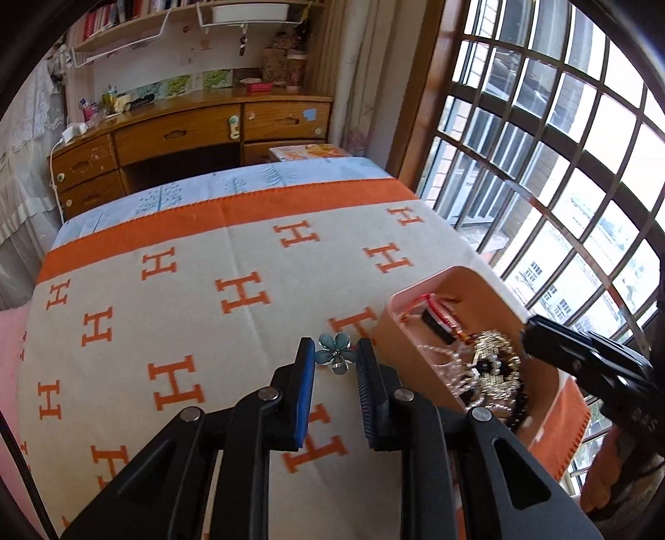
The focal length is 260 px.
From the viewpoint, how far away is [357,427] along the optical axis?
173 mm

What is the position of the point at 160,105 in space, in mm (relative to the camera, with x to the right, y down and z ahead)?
(-697, -723, 678)

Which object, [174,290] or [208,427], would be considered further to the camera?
[174,290]

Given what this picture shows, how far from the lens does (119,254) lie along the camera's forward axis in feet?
0.810

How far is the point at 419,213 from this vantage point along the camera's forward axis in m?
0.387

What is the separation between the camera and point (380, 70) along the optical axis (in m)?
0.685

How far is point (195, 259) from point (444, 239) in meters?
0.336

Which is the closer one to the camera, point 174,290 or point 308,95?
point 174,290

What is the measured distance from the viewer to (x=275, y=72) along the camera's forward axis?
89.4 cm

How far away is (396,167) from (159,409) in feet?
3.049

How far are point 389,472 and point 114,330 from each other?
11.06 inches

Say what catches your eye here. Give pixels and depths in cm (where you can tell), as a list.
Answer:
- bed blanket (166, 299): 22.1 cm
- pink box (415, 332)

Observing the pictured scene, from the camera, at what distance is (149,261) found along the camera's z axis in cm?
24.9

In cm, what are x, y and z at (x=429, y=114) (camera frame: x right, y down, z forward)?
(32.9, -55.6, 67.2)

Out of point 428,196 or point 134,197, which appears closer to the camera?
point 134,197

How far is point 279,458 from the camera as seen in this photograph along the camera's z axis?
0.150m

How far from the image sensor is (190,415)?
6.2cm

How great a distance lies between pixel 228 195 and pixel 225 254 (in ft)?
0.452
